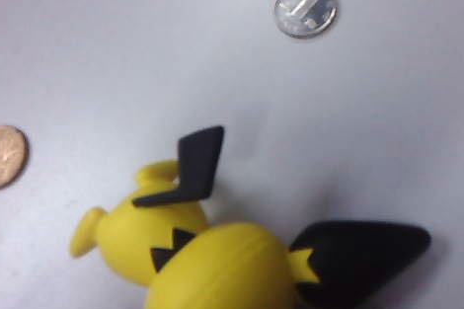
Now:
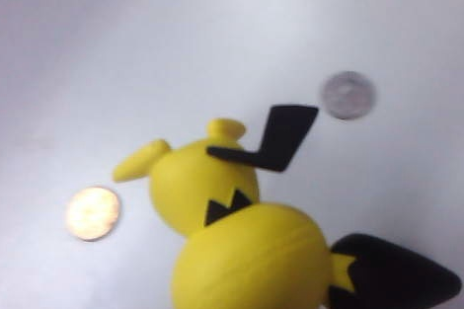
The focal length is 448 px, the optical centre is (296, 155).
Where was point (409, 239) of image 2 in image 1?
[375, 175]
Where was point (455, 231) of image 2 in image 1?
[430, 164]
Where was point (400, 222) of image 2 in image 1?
[364, 156]
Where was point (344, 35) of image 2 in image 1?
out of view
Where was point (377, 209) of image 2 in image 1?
[337, 142]
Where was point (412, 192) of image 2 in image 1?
[379, 120]
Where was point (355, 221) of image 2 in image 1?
[312, 157]
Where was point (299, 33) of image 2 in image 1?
out of view
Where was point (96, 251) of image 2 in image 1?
[2, 202]
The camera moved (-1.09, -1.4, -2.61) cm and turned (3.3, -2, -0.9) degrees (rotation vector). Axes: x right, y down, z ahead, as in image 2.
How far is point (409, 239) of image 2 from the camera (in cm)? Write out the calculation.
In image 1: (375, 175)
Lens distortion: small
Without the rotation = (375, 175) rotated by (-3.3, 2, 0.9) degrees = (391, 203)
Shift in y = 203 - 239 = -36 px
Pixels from centre = 203 - 155 = 48 px
Depth = (focal length · move down - pixels from centre · move ahead) / shift = (448 · (-1.4) - 48 · (-2.61)) / (-36) = (-627.2 - (-125.28)) / (-36) = -501.92 / (-36) = 13.9 cm
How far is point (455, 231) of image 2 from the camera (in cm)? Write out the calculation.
In image 1: (430, 164)
Lens distortion: small
Without the rotation = (430, 164) rotated by (-3.3, 2, 0.9) degrees = (447, 192)
Shift in y = 192 - 231 = -39 px
Pixels from centre = 192 - 155 = 37 px
Depth = (focal length · move down - pixels from centre · move ahead) / shift = (448 · (-1.4) - 37 · (-2.61)) / (-39) = (-627.2 - (-96.57)) / (-39) = -530.63 / (-39) = 13.6 cm
